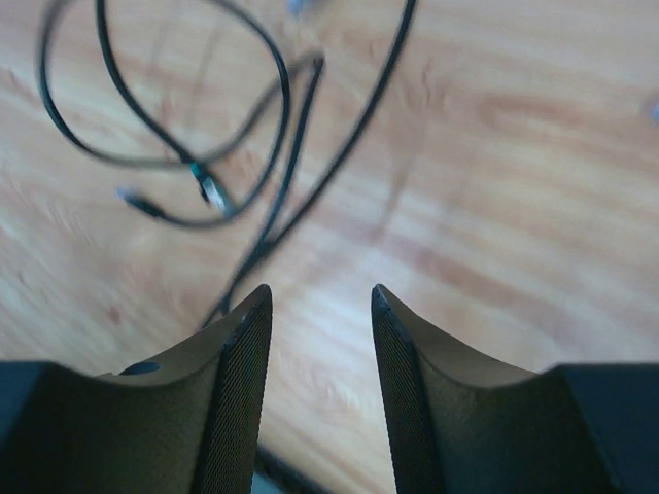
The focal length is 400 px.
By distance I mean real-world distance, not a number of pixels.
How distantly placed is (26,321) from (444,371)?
0.429 meters

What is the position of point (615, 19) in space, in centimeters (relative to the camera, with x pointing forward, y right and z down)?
(20.0, 14.7, -11.5)

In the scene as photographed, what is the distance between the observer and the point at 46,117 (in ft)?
1.220

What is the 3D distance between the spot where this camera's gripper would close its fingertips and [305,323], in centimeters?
11.6

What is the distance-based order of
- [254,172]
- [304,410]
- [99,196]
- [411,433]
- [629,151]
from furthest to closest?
[99,196] > [254,172] > [304,410] > [629,151] > [411,433]

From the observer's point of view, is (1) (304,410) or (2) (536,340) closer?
(2) (536,340)

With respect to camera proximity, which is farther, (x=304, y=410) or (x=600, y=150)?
(x=304, y=410)

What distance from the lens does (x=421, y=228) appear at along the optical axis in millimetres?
233

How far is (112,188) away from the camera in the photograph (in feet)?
1.094

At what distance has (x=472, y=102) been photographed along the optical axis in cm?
22.5

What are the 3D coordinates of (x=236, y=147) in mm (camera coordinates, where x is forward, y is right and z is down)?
(287, -64, -70)

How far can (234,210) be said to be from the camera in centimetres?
28.4

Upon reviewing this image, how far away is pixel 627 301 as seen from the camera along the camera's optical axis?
0.194 meters

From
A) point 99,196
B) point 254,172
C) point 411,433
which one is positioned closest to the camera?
point 411,433

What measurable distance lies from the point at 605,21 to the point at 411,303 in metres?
0.179

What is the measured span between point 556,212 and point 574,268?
0.098ft

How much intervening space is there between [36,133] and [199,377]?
420mm

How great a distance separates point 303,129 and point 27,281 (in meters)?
0.309

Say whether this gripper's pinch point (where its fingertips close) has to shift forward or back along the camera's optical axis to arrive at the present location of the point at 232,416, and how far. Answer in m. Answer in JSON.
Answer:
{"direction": "back", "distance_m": 0.067}

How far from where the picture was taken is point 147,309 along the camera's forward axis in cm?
31.3

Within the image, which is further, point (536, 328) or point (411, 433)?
point (536, 328)

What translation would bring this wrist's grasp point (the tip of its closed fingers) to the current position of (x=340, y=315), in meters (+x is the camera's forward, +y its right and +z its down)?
(0.102, 0.011, 0.024)

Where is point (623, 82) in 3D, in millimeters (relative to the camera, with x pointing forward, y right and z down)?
(198, 150, -82)

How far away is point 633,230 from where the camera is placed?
0.194 meters

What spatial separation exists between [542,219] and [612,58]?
88 millimetres

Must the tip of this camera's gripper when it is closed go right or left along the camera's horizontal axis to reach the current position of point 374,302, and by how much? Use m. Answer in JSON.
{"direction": "right", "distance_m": 0.018}

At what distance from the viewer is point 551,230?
208 mm
